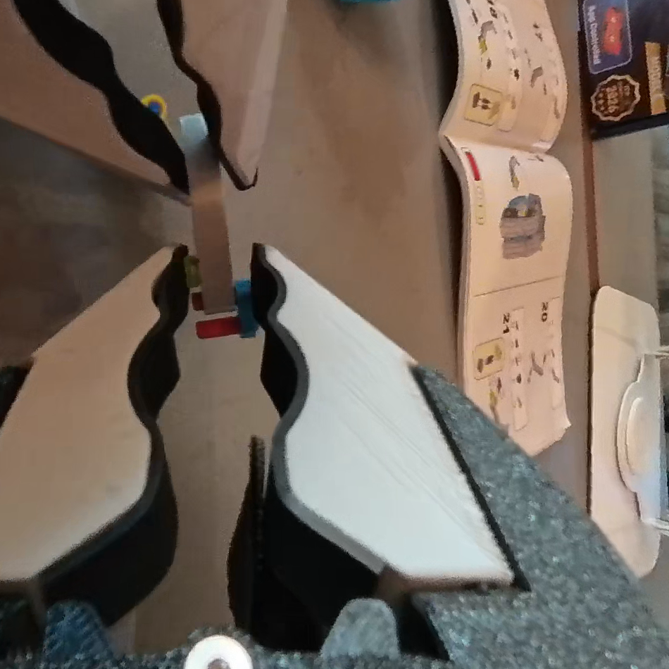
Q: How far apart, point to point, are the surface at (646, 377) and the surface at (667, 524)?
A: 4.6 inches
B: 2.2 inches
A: A
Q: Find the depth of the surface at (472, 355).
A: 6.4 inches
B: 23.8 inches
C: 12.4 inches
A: C
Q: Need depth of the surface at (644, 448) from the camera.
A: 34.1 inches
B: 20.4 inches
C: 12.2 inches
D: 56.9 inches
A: B
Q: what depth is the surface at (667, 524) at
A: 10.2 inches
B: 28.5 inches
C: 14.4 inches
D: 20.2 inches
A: D
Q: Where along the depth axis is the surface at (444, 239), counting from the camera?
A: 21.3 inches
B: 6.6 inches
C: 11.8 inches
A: C
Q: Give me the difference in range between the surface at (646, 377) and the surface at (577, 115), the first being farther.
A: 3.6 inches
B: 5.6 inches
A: A
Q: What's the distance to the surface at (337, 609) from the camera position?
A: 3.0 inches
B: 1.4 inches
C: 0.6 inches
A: A
